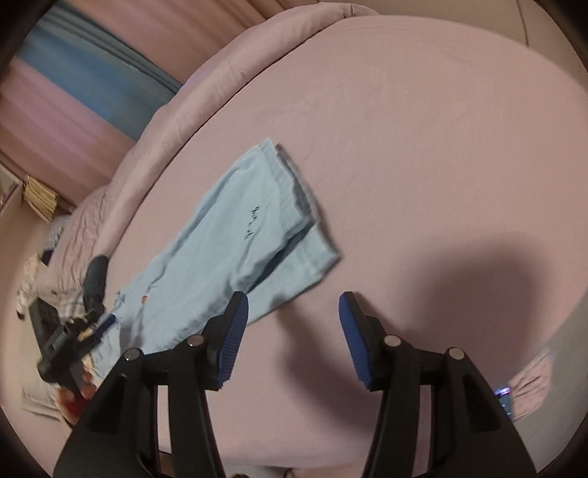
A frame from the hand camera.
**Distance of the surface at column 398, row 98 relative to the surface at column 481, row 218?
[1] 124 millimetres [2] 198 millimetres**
1

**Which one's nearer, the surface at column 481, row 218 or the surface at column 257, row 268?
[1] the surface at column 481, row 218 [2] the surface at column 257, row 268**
1

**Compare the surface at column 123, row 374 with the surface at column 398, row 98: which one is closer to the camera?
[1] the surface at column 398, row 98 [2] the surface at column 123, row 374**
2

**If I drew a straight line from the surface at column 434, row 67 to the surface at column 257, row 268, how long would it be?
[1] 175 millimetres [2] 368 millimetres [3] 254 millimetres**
3

